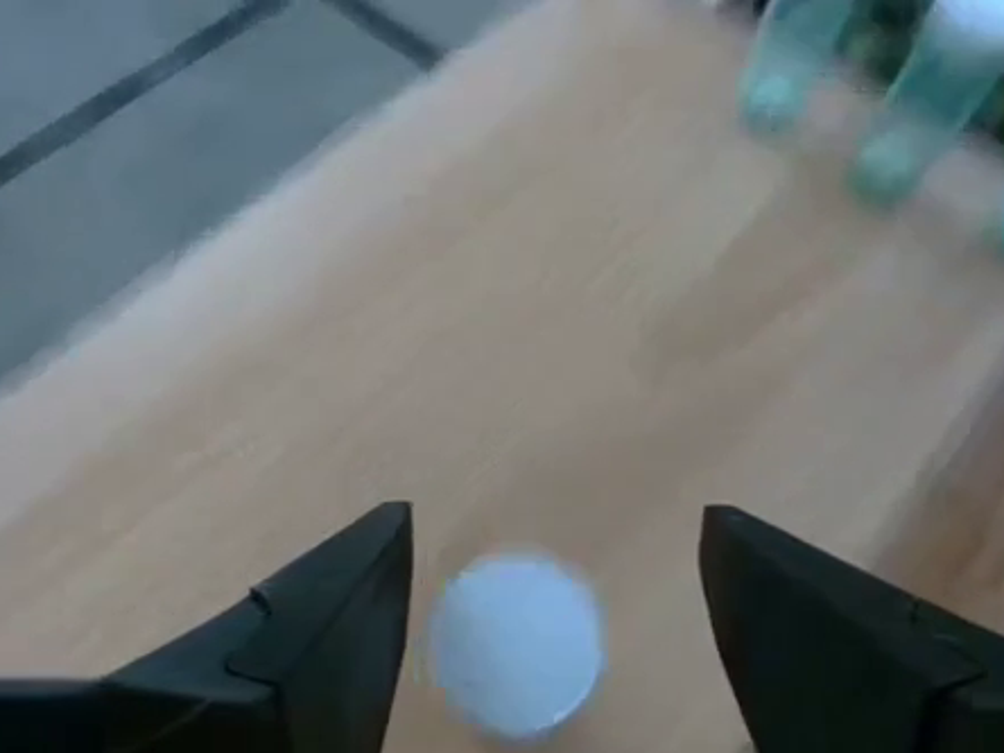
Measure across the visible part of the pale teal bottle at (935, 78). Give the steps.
Actual size ≈ 2.4 cm
Edges: (910, 58), (976, 112)
Size in pixels = √((976 - 910)² + (112 - 58)²) = 85 px
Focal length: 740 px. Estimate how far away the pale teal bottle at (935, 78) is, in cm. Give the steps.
Depth = focal length · actual size / size in pixels = 740 · 2.4 / 85 = 20.9 cm
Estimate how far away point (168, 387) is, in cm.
18.7
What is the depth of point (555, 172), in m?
0.223
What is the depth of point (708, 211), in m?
0.218
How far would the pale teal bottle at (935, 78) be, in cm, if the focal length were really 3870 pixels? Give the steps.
Depth = focal length · actual size / size in pixels = 3870 · 2.4 / 85 = 109.3 cm
